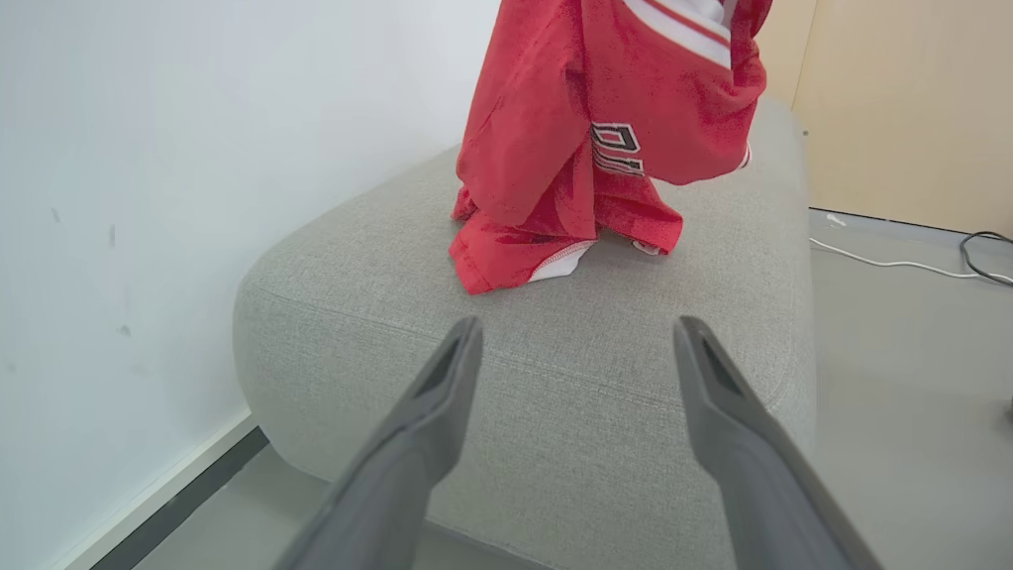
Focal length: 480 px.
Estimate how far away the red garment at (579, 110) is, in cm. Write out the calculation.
True span: about 17.7 cm
Endpoints: (473, 99), (748, 129)
Span in the image = sqrt((748 - 473)^2 + (129 - 99)^2) = 277 px
Distance from the camera = focal length * true span / span in the image = 480 * 17.7 / 277 = 30.7 cm
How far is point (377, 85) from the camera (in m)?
0.716
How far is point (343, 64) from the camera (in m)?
0.649
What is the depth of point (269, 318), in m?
0.429
